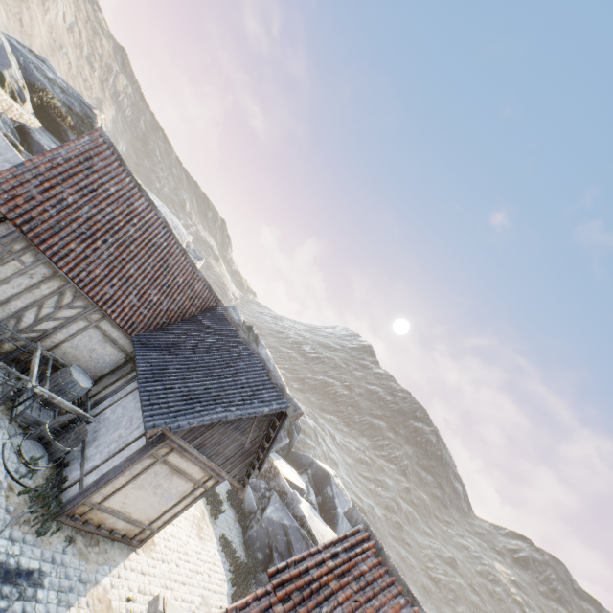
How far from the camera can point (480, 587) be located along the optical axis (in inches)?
2259

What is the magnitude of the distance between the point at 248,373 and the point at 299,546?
1235 centimetres

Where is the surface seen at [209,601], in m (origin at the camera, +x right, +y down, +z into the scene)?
(-3.33, 10.10, 10.51)

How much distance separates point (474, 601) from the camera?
52.2 metres

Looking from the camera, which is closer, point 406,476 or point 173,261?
point 173,261

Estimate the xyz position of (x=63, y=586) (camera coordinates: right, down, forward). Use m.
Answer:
(-5.13, 5.92, 6.47)

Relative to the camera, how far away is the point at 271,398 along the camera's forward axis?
920cm

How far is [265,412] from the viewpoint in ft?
28.5

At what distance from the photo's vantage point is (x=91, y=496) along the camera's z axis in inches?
294

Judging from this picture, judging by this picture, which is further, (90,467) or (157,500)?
(157,500)

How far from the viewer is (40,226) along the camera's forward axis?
26.6ft

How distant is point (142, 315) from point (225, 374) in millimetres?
3782

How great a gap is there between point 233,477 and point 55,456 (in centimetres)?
490

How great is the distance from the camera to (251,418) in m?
9.21

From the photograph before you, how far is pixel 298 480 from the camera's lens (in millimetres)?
24344

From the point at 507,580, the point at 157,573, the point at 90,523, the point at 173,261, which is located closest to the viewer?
the point at 90,523

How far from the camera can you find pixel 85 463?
8188 mm

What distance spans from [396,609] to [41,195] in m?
12.5

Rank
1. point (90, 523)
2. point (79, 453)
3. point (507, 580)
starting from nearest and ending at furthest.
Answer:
1. point (90, 523)
2. point (79, 453)
3. point (507, 580)

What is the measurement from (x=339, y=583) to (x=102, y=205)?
38.6 ft

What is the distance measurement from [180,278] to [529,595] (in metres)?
102

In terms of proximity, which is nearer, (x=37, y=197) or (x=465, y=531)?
(x=37, y=197)

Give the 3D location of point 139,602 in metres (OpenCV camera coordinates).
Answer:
(-4.32, 7.66, 7.92)
